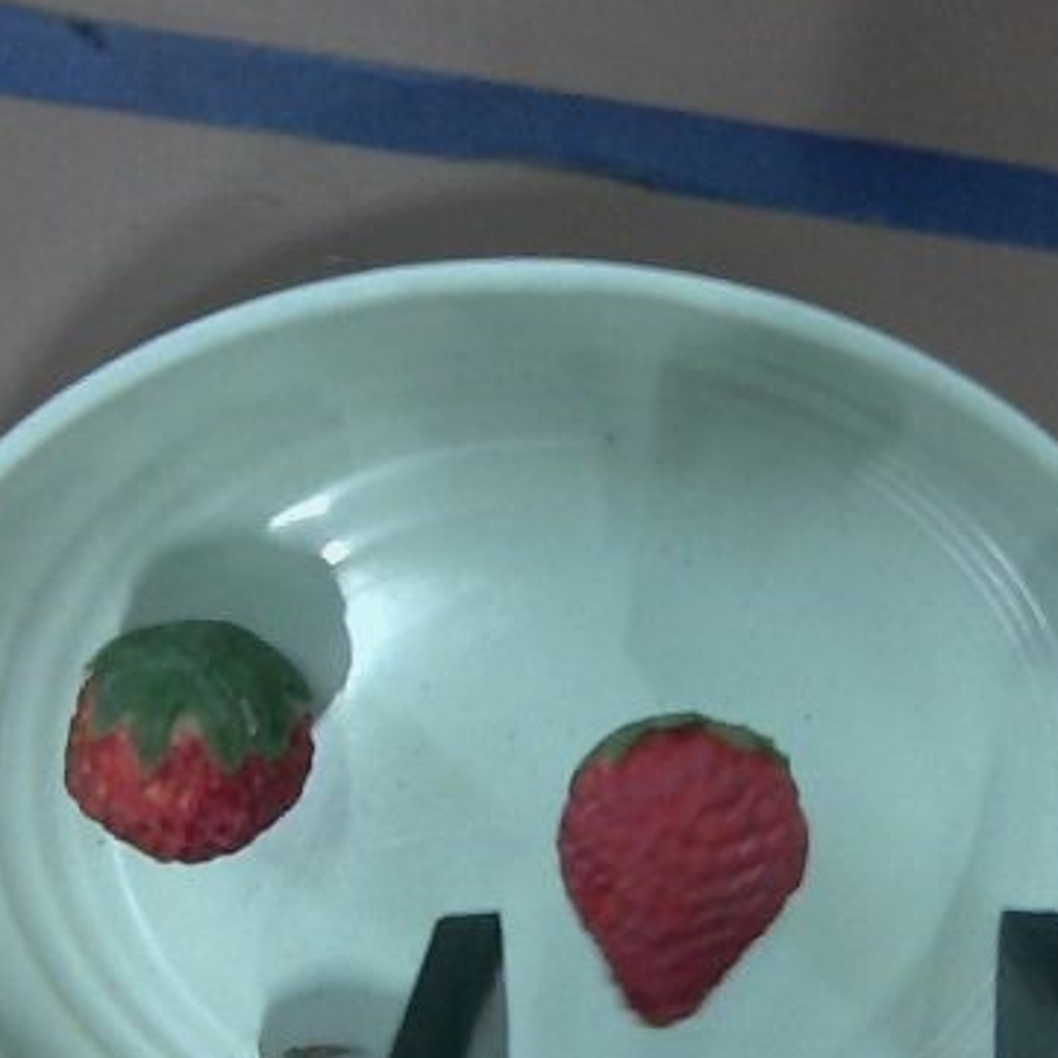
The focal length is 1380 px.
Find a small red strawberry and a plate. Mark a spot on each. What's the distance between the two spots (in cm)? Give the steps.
Small red strawberry: pixel (680, 821), depth: about 18.8 cm
Plate: pixel (536, 504), depth: about 18.0 cm
Difference across the image: about 4.7 cm
Depth difference = 18.8 - 18.0 = 0.8 cm
Distance = sqrt(difference across the image^2 + depth difference^2) = sqrt(4.7^2 + 0.8^2) = 4.8 cm
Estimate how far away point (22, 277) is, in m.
0.170
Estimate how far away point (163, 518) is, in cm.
17.3
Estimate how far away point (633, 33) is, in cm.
15.8
